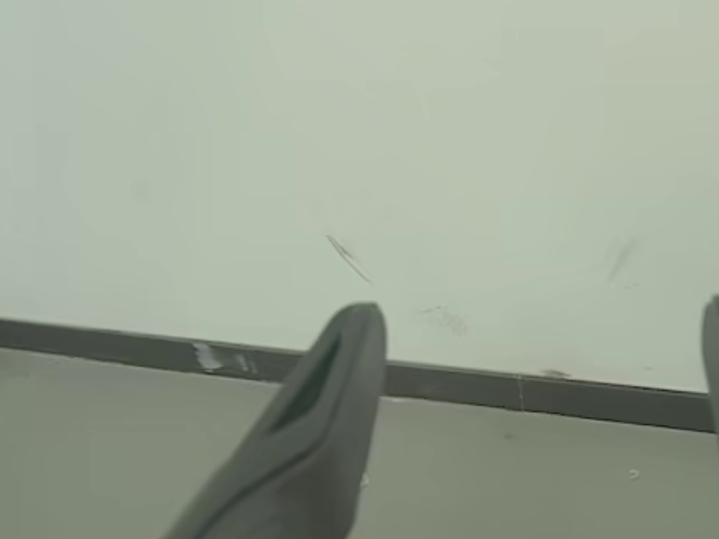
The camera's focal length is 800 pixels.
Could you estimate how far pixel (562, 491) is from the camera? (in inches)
~26.1 inches.
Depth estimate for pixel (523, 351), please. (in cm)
~71.0 centimeters.
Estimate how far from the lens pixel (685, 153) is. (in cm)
~53.5 centimeters.
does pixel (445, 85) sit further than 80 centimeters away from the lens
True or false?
False.
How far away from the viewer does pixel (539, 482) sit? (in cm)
~67.7 centimeters.
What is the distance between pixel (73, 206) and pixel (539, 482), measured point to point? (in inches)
~20.8 inches.
